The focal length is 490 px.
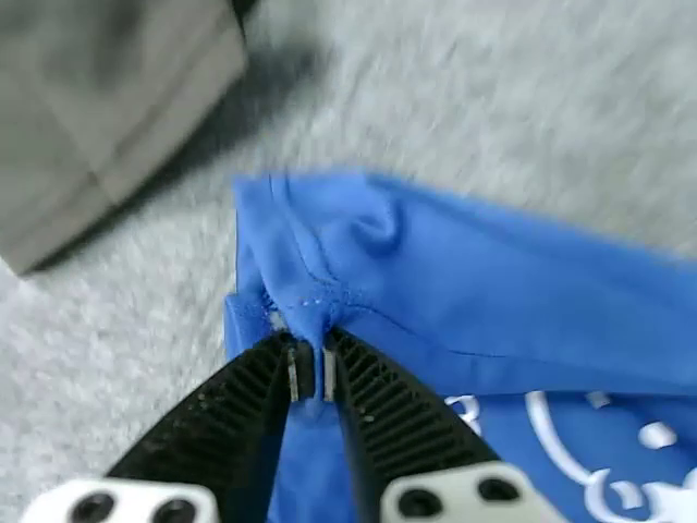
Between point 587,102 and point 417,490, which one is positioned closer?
point 417,490

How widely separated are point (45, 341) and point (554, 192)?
19.8 centimetres

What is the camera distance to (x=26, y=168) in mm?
165

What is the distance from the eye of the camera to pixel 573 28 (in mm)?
182

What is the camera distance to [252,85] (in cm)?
18.2

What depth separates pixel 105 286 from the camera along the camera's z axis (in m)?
0.185

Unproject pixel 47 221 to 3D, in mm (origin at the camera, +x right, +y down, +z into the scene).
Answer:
(-98, -11, 169)

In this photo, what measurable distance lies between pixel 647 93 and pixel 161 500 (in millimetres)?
203

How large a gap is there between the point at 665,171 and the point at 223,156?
0.538ft

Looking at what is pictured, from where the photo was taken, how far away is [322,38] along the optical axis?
18.2 centimetres

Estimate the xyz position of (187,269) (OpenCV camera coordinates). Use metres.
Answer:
(-0.055, 0.005, 0.185)

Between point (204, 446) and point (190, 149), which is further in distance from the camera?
point (190, 149)

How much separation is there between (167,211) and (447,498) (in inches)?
5.76

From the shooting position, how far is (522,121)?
0.183 metres

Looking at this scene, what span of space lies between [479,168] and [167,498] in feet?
0.500

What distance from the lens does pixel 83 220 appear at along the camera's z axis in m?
0.170

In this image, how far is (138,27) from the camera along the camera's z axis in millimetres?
139

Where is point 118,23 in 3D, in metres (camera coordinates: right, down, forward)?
(-0.061, -0.065, 0.139)

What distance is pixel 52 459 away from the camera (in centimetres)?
18.8

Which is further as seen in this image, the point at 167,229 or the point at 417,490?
the point at 167,229
